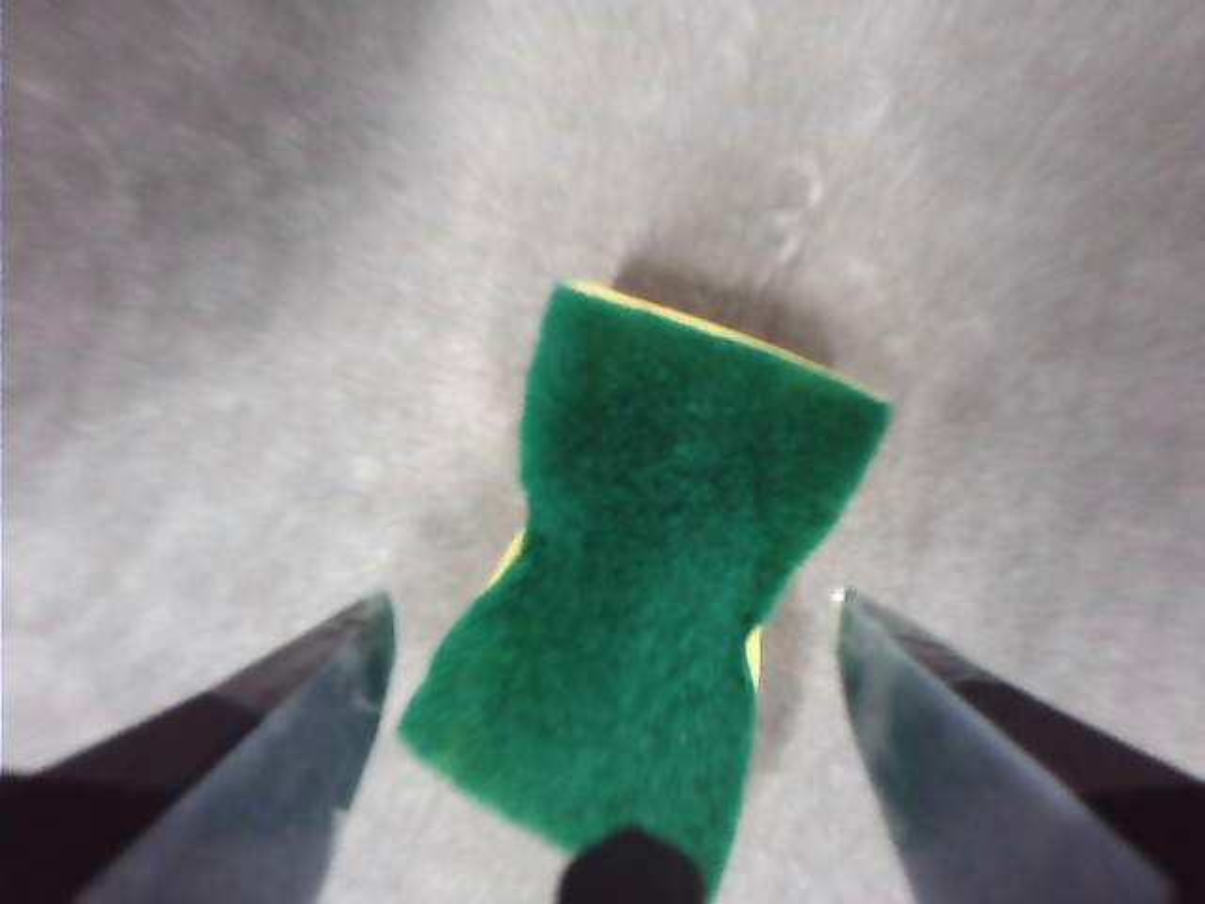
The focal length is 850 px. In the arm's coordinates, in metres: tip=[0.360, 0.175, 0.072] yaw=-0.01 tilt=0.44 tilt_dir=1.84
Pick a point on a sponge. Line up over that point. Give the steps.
Sponge: pixel (697, 452)
Going straight down, the gripper lands at: (633, 594)
Offset right in the picture ≈ 0.012 m
Offset up in the picture ≈ 0.026 m
Picture right, in the arm's axes = (cos(yaw), sin(yaw)) = (cos(-0.01), sin(-0.01)) = (1.000, -0.010)
Picture up, in the arm's axes = (-sin(yaw), cos(yaw)) = (0.010, 1.000)
Move = offset right × picture right + offset up × picture up = 0.012 × (1.000, -0.010) + 0.026 × (0.010, 1.000) = (0.012, 0.026) m
New position = tip + move = (0.360, 0.175) + (0.012, 0.026) = (0.372, 0.201) m
Distance to move = √(0.012² + 0.026²) = 0.029 m
Lined up to begin with (within 0.02 m)? 0.029 ≥ 0.02, so no
